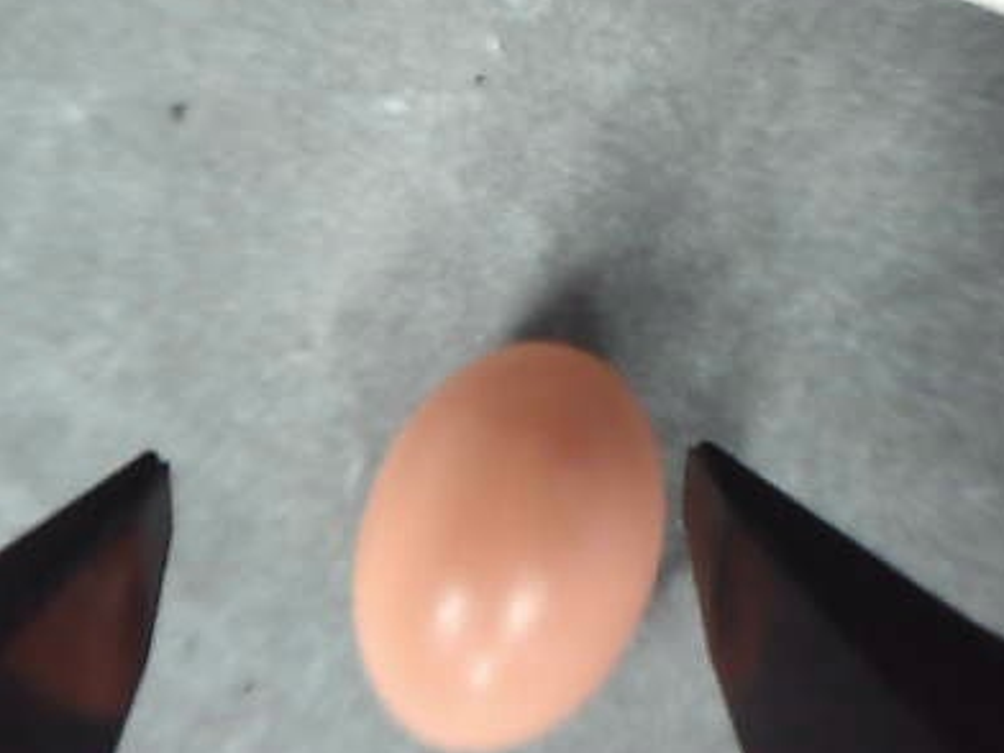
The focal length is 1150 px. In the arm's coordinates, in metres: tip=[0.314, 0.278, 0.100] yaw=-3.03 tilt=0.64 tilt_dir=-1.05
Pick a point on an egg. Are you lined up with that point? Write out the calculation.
Egg: pixel (508, 541)
Going straight down, the gripper lands at: (505, 480)
Gap right in the image ≈ 0.001 m
Gap up in the image ≈ -0.008 m
Image right, in the arm's axes = (cos(yaw), sin(yaw)) = (cos(-3.03), sin(-3.03)) = (-0.994, -0.111)
Image up, in the arm's axes = (-sin(yaw), cos(yaw)) = (0.111, -0.994)
Move = gap right * image right + gap up * image up = 0.001 * (-0.994, -0.111) + (-0.008) * (0.111, -0.994) = (-0.002, 0.008) m
New position = tip + move = (0.314, 0.278) + (-0.002, 0.008) = (0.312, 0.286) m
Distance to move = sqrt((-0.002)^2 + 0.008^2) = 0.008 m
Lined up (within 0.02 m)? 0.008 < 0.02, so yes
